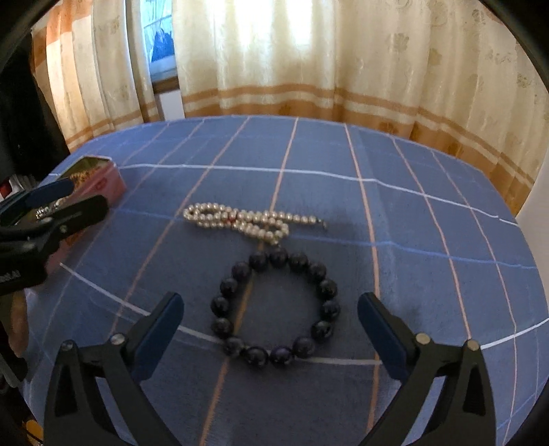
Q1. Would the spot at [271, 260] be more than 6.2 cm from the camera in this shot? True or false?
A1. true

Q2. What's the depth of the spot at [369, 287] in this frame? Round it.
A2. around 13 cm

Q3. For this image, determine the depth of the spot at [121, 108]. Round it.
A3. around 59 cm

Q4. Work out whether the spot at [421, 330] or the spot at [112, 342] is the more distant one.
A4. the spot at [421, 330]

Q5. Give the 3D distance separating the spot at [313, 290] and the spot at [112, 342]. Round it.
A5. around 12 cm

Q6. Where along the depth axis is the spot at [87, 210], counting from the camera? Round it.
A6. around 9 cm

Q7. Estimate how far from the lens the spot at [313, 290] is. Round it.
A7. around 14 cm

